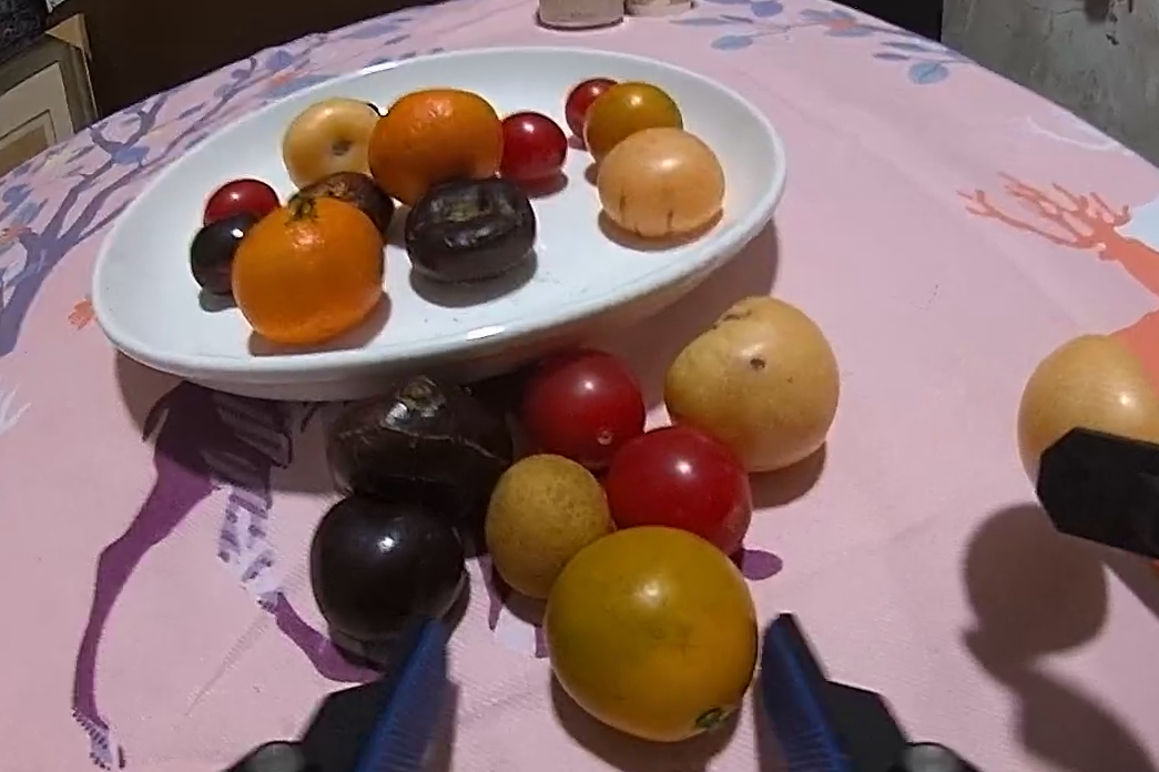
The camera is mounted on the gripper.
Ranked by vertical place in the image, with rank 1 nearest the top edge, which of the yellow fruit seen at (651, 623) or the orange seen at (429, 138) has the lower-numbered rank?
the orange
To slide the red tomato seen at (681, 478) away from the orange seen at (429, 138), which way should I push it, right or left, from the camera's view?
right
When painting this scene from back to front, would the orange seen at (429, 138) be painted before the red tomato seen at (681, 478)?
yes
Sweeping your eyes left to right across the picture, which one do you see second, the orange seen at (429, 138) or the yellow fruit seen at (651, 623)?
the yellow fruit
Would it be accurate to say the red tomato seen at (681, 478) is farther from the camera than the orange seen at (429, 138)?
no
